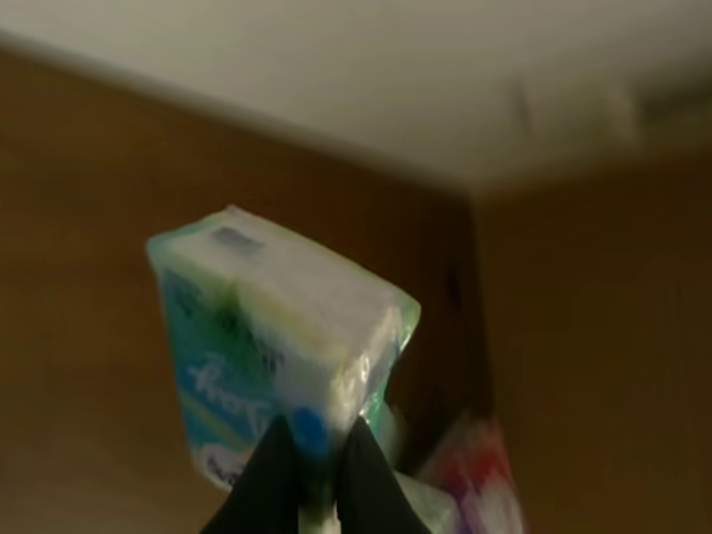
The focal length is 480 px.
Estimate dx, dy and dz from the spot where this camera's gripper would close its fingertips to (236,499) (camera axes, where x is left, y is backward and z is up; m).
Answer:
(0.007, 0.032, 0.004)

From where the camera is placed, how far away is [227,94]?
295 mm

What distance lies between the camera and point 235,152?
303 millimetres

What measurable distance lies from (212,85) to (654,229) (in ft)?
1.306

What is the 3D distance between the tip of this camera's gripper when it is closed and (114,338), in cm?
17.1

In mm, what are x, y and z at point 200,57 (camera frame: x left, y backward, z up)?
(87, -261, 117)

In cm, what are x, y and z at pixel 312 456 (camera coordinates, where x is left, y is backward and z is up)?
(0.7, -7.9, -3.1)

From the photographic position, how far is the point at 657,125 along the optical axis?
42.9cm

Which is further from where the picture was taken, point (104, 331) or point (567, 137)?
point (567, 137)

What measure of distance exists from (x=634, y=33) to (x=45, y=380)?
1.191 ft

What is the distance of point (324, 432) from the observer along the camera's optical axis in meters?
0.081

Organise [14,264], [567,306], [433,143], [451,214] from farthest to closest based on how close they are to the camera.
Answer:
[451,214] > [567,306] > [433,143] > [14,264]

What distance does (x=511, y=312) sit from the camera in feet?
1.744

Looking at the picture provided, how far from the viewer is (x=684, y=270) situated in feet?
1.438

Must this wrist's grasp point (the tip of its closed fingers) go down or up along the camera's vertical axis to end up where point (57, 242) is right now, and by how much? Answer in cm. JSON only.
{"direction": "up", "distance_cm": 4.6}

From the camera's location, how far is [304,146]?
1.177ft

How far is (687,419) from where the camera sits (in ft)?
1.425

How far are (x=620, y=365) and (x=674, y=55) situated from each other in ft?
0.891

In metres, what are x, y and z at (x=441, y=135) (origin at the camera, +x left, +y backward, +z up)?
(-0.069, -0.403, 0.108)

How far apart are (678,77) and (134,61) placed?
1.183 ft

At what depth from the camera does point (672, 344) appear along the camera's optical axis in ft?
1.452

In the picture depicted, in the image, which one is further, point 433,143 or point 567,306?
point 567,306

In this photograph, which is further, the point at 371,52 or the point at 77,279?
the point at 371,52

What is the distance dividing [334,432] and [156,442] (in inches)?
7.62

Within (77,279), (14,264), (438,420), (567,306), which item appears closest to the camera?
(14,264)

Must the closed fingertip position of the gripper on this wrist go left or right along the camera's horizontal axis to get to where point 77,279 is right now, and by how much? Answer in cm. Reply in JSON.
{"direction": "left", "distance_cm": 12.2}

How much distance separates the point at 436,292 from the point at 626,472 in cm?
23.5
